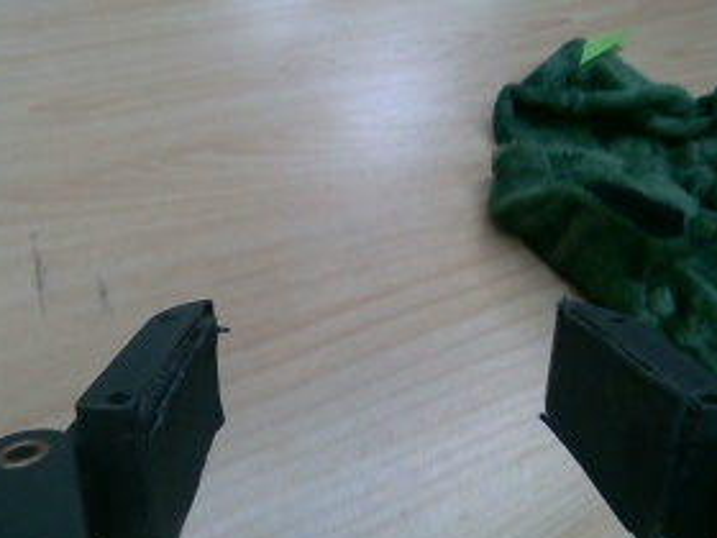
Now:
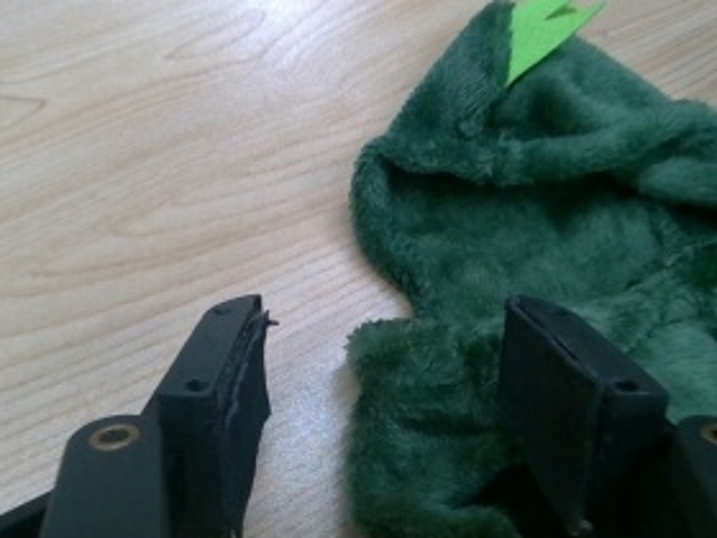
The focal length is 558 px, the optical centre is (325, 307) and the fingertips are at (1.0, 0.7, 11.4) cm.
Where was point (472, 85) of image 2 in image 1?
[561, 66]
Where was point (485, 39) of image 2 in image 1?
[569, 49]
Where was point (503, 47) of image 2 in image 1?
[578, 50]
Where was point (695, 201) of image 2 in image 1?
[677, 134]
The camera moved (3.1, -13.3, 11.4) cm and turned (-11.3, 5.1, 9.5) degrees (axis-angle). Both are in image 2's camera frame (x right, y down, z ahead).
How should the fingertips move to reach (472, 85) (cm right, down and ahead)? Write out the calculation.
Same point in image 1: (561, 66)
Lens distortion: small
With the camera's turn undone = (561, 66) rotated by (11.3, -5.1, -9.5) degrees = (473, -104)
Parallax in y = -104 - 85 = -189 px
Pixels from centre = -104 - 307 = -411 px
Depth = (focal length * move down - pixels from centre * move ahead) / parallax = (558 * (-13.3) - (-411) * 11.4) / (-189) = (-7421.4 - (-4685.4)) / (-189) = -2736 / (-189) = 14.5 cm
Right of the camera = (x - centre x) * depth / focal length = (472 - 325) * 14.5 / 558 = 3.8 cm
Down from the camera = (y - centre y) * depth / focal length = (85 - 307) * 14.5 / 558 = -5.8 cm
Offset = (right, down, depth) - fingertips = (3.8, -5.8, 14.5) - (1.0, 0.7, 11.4) = (2.8, -6.5, 3.1) cm
Between the fingers? no
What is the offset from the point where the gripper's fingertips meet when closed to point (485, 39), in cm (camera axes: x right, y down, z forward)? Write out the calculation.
Same point in image 1: (569, 49)
Lens distortion: small
With the camera's turn undone = (569, 49) rotated by (11.3, -5.1, -9.5) degrees = (480, -126)
Parallax in y = -126 - 39 = -165 px
Pixels from centre = -126 - 307 = -433 px
Depth = (focal length * move down - pixels from centre * move ahead) / parallax = (558 * (-13.3) - (-433) * 11.4) / (-165) = (-7421.4 - (-4936.2)) / (-165) = -2485.2 / (-165) = 15.1 cm
Right of the camera = (x - centre x) * depth / focal length = (485 - 325) * 15.1 / 558 = 4.3 cm
Down from the camera = (y - centre y) * depth / focal length = (39 - 307) * 15.1 / 558 = -7.3 cm
Offset = (right, down, depth) - fingertips = (4.3, -7.3, 15.1) - (1.0, 0.7, 11.4) = (3.3, -8.0, 3.7) cm
Between the fingers? no
